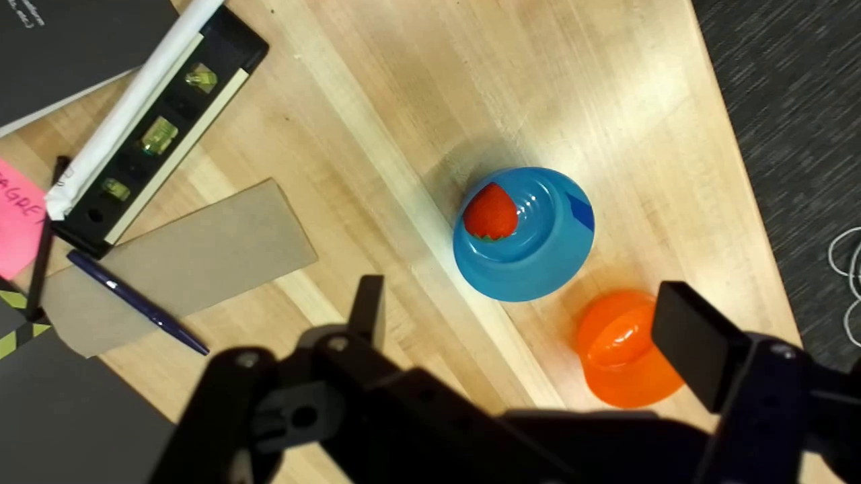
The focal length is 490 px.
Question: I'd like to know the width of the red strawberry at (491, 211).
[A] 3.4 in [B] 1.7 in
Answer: B

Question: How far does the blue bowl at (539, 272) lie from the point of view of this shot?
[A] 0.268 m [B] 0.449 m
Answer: B

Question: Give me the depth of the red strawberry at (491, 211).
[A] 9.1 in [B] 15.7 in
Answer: B

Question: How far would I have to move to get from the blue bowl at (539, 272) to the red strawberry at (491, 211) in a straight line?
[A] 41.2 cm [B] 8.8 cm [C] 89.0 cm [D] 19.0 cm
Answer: B

